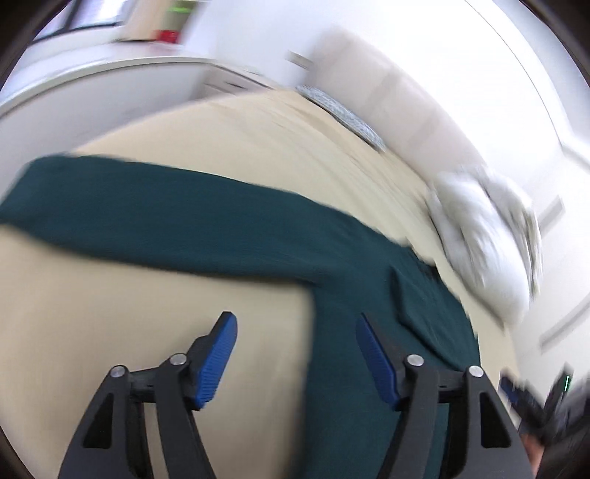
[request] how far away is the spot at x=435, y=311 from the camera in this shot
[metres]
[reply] Roughly 0.324 metres.
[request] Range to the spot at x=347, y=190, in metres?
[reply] I'd estimate 0.434 metres.
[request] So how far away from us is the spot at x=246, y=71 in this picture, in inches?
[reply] Depth: 48.9 inches.
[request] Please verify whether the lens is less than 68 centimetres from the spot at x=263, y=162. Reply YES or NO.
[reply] YES
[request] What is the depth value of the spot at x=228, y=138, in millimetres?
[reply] It's about 311 millimetres away.
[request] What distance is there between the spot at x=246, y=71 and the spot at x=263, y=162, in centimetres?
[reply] Around 157.8 centimetres, point to point.
